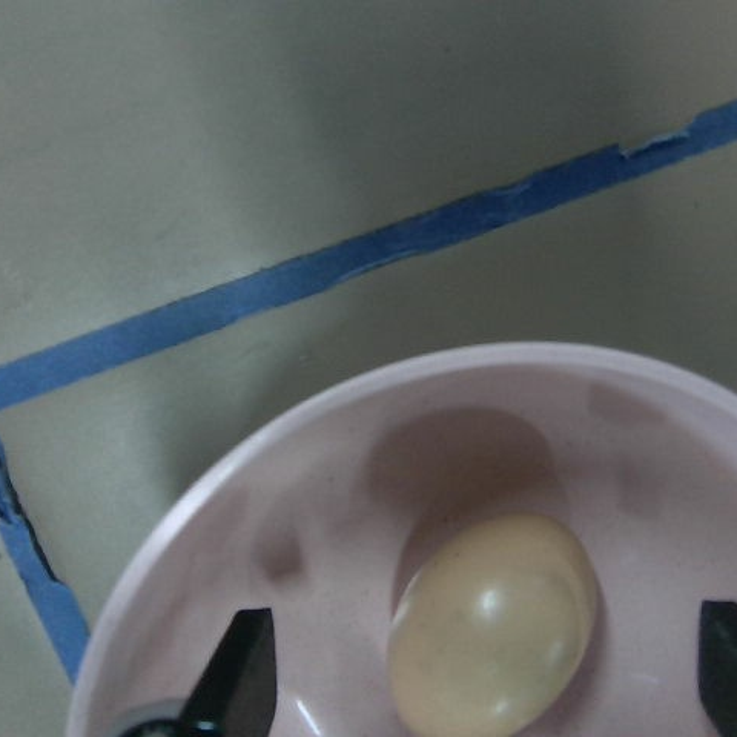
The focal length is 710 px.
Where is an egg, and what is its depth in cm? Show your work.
Location: (492, 625)
Opposite edges: (392, 625), (591, 625)
Size in pixels = 591 - 392 = 199 px
Actual size ≈ 4.7 cm
Depth = focal length * actual size / size in pixels = 710 * 4.7 / 199 = 16.8 cm
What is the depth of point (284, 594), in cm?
16.7
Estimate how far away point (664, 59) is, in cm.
18.2
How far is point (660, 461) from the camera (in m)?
0.168
